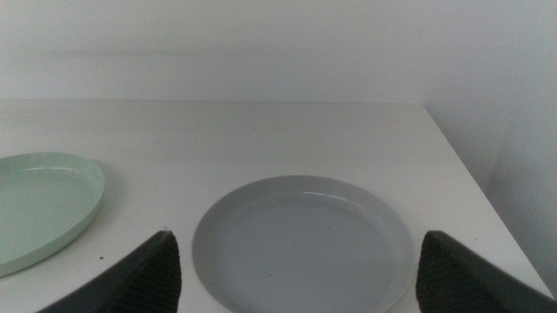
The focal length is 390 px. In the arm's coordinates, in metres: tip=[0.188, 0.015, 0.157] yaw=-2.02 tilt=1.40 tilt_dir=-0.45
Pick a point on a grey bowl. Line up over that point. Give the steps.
Grey bowl: at (303, 243)
Going straight down, the gripper lands: below the image
Offset right in the image: about 0.019 m
Offset up in the image: about 0.181 m
Image right, in the arm's axes = (cos(yaw), sin(yaw)) = (cos(-2.02), sin(-2.02)) = (-0.434, -0.901)
Image up, in the arm's axes = (-sin(yaw), cos(yaw)) = (0.901, -0.434)
Move = offset right * image right + offset up * image up = 0.019 * (-0.434, -0.901) + 0.181 * (0.901, -0.434) = (0.155, -0.096) m
Target = tip + move = (0.188, 0.015) + (0.155, -0.096) = (0.343, -0.081) m
Length of the move = sqrt(0.155^2 + (-0.096)^2) = 0.182 m
Lined up already (within 0.02 m)? 0.182 >= 0.02, so no
